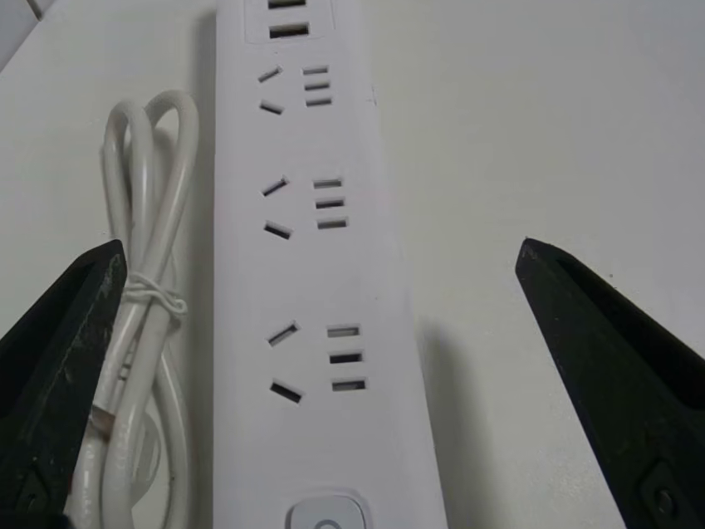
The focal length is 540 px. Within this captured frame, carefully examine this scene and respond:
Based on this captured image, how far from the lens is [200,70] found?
0.682 ft

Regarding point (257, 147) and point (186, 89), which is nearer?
point (257, 147)

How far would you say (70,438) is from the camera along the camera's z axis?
80mm

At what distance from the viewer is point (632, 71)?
211 mm

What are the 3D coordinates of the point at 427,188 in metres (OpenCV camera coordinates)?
(0.024, -0.026, 0.187)

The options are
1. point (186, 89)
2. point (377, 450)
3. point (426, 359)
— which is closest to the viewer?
point (377, 450)

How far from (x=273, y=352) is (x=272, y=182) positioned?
0.157 feet

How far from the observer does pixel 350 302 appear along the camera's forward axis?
0.424 feet

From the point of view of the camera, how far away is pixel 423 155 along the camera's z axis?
0.632ft

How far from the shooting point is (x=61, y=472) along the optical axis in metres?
0.076

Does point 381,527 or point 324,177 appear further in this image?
point 324,177

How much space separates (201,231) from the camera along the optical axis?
0.173 m

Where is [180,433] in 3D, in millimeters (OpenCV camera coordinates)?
(-48, 47, 145)

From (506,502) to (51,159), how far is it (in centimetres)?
18.8

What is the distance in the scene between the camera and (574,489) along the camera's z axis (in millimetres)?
148

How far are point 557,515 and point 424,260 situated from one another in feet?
0.256

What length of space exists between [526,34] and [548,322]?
0.485 feet
